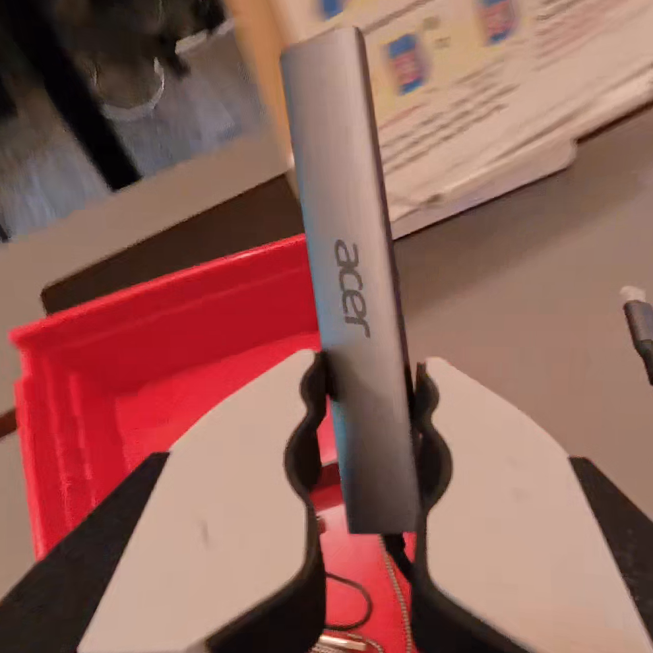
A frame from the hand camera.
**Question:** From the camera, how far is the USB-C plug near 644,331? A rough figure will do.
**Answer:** 0.23 metres

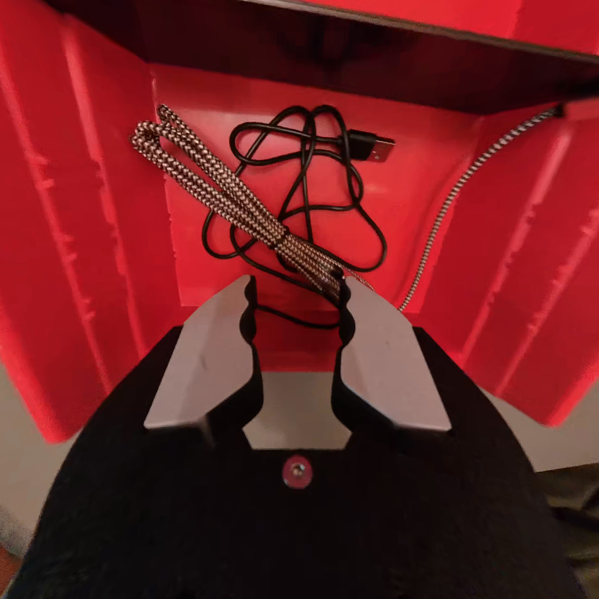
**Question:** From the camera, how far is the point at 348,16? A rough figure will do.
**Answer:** 0.07 metres

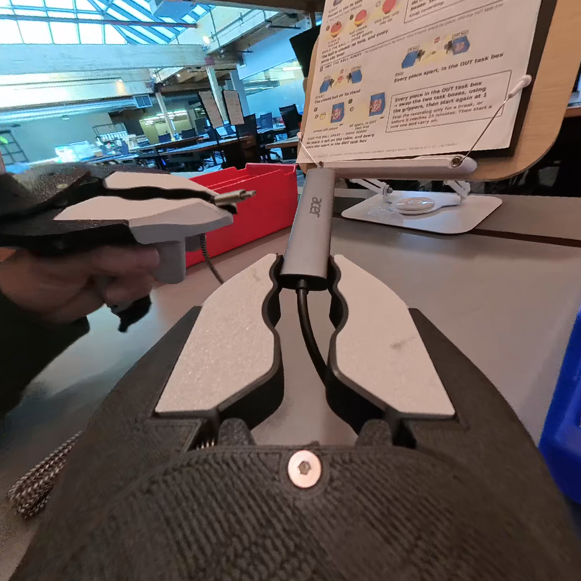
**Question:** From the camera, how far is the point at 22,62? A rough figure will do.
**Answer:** 5.01 metres

